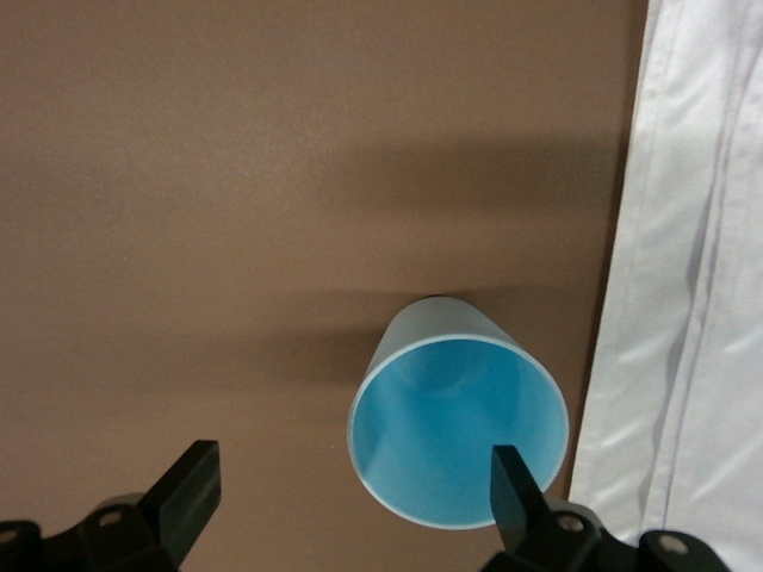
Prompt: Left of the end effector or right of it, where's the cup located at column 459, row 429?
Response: The cup located at column 459, row 429? right.

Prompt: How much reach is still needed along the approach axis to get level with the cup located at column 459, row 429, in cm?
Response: About 5.1 centimetres, forward only.

